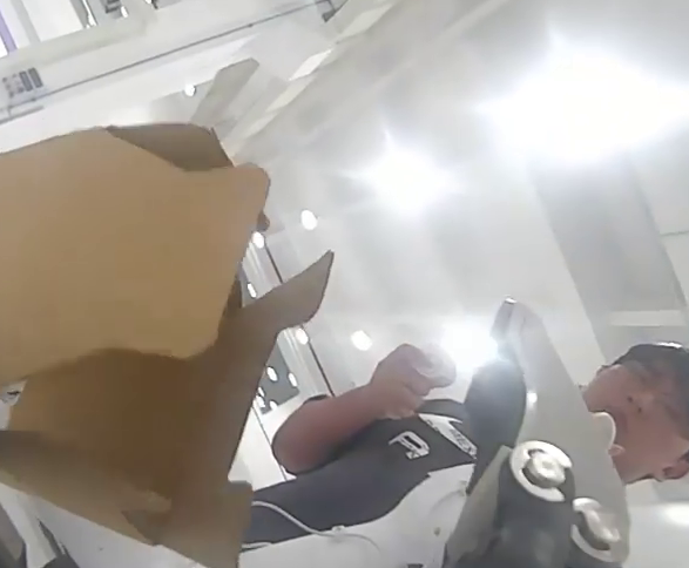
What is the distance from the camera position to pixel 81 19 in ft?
19.79

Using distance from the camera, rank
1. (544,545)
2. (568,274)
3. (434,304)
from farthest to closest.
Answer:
(434,304) → (568,274) → (544,545)

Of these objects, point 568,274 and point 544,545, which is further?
point 568,274

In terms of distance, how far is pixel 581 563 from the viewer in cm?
8.7

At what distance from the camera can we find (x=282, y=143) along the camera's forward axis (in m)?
7.93

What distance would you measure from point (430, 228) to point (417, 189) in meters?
0.48

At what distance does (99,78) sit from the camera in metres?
5.67

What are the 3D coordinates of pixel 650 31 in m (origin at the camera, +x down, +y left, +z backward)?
(-2.005, -2.407, -4.877)

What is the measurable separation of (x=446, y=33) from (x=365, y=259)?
9.608ft

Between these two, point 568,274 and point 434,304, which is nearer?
point 568,274

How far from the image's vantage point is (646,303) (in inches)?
231.77

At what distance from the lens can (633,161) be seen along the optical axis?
18.129 ft

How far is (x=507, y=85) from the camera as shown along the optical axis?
5.86 metres

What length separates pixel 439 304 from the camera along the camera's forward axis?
23.714 feet

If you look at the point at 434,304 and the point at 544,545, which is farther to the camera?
the point at 434,304

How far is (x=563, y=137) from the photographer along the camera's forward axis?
5.78m

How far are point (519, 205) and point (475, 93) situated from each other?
1.23 metres

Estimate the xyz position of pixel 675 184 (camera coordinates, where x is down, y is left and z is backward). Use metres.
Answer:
(-0.853, -2.811, -5.378)

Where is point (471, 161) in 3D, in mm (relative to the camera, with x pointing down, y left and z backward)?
(-1305, -1321, -6341)

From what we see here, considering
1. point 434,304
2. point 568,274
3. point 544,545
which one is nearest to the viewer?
point 544,545

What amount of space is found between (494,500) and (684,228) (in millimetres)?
6165

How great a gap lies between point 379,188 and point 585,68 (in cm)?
256.7

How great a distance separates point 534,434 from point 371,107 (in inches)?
278.82
